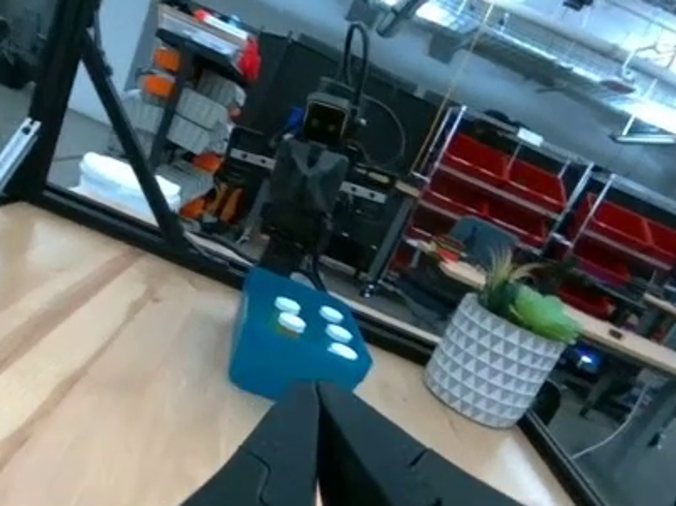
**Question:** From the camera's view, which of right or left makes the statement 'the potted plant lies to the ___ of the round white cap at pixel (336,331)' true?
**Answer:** right

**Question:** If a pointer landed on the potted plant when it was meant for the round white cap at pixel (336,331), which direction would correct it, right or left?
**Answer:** left

